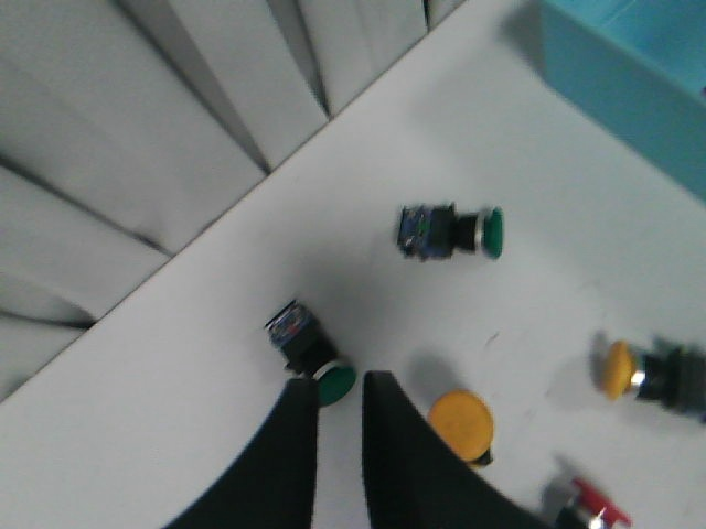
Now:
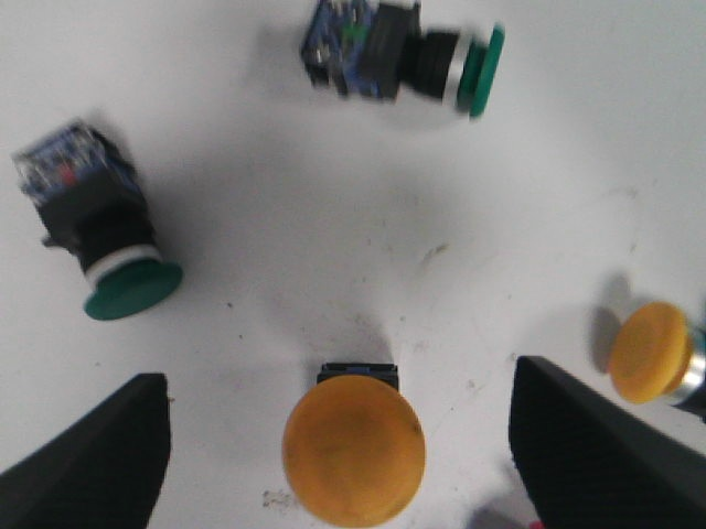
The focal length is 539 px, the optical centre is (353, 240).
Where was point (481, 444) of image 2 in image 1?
[541, 445]
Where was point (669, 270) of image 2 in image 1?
[629, 325]
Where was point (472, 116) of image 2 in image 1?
[495, 257]
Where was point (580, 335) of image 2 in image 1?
[586, 371]
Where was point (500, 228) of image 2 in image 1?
[526, 318]
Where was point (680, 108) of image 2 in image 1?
[614, 233]
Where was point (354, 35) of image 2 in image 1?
[423, 228]
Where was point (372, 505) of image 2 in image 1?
[471, 449]
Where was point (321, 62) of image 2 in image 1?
[407, 244]
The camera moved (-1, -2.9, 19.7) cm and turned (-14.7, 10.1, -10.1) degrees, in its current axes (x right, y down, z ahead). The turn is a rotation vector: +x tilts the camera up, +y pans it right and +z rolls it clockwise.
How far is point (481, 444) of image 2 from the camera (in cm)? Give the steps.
In image 1: (541, 445)
Lens distortion: small
With the camera's turn undone = (541, 445) rotated by (14.7, -10.1, 10.1) degrees = (408, 312)
Shift in y = 312 − 444 = -132 px
Pixels from centre = 312 − 240 = 72 px
Depth = (focal length × move down − pixels from centre × move ahead) ÷ shift = (539 × (-2.9) − 72 × 19.7) ÷ (-132) = (-1563.1 − 1418.4) ÷ (-132) = -2981.5 ÷ (-132) = 22.6 cm
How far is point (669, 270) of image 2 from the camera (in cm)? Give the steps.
In image 1: (629, 325)
Lens distortion: small
With the camera's turn undone = (629, 325) rotated by (14.7, -10.1, 10.1) degrees = (509, 220)
Shift in x = 509 − 669 = -160 px
Pixels from centre = 509 − 353 = 156 px
Depth = (focal length × move right − pixels from centre × move ahead) ÷ shift = (539 × (-1) − 156 × 19.7) ÷ (-160) = (-539 − 3073.2) ÷ (-160) = -3612.2 ÷ (-160) = 22.6 cm
